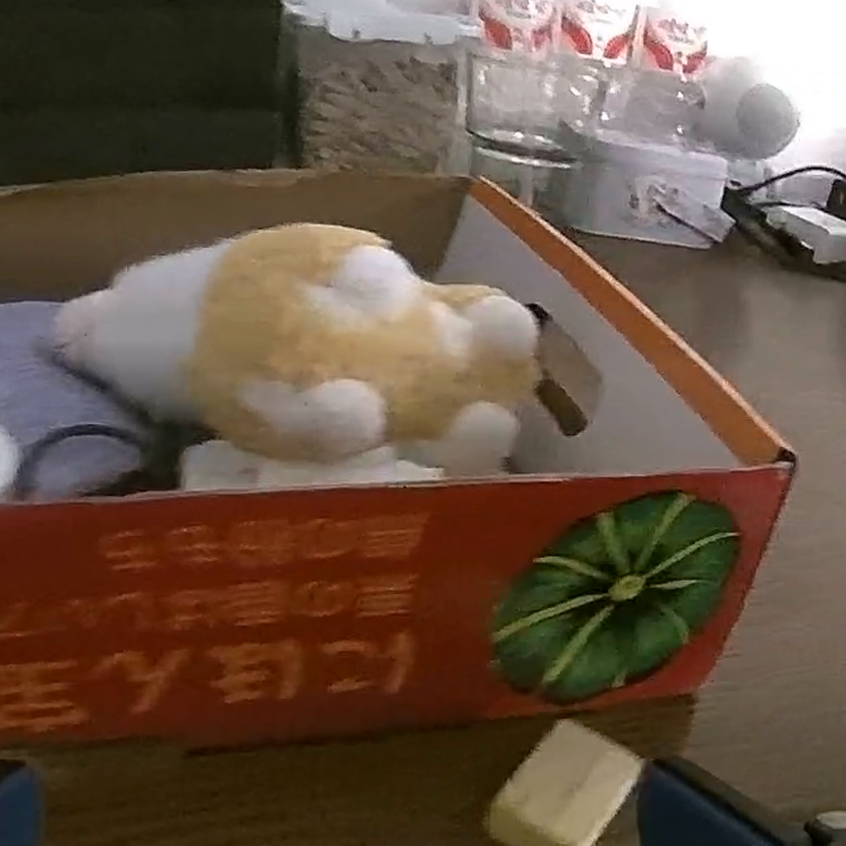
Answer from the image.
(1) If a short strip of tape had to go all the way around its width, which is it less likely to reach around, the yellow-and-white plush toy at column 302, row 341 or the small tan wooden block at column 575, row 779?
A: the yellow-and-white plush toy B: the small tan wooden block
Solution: A
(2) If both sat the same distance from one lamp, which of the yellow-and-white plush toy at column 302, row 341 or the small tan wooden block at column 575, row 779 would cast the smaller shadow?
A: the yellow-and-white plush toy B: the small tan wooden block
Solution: B
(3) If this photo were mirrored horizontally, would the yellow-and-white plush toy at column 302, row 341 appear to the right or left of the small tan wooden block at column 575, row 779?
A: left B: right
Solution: B
